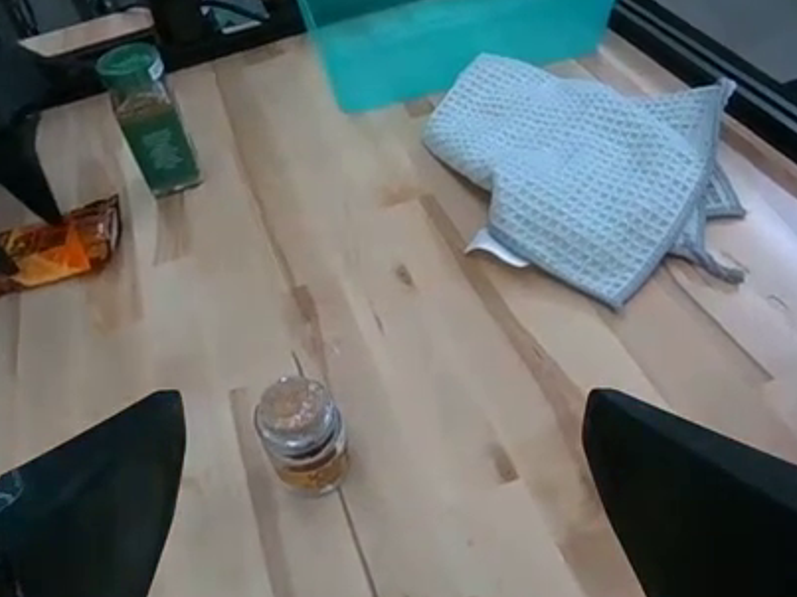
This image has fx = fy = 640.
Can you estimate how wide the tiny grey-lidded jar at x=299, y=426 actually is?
0.039 metres.
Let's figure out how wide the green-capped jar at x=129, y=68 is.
0.042 metres.
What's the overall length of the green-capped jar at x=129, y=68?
0.112 metres.
